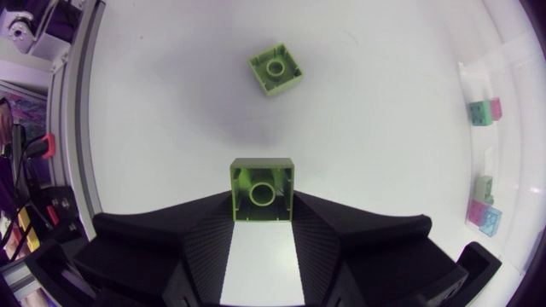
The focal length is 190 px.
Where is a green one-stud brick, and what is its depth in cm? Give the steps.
Location: (275, 68)
Edges: (257, 79), (294, 60)
Size in pixels = √((294 - 257)² + (79 - 60)²) = 42 px
True size ≈ 3.2 cm
Depth = focal length × true size / size in pixels = 190 × 3.2 / 42 = 14.5 cm
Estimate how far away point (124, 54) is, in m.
0.16
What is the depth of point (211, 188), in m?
0.16
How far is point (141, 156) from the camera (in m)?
0.16
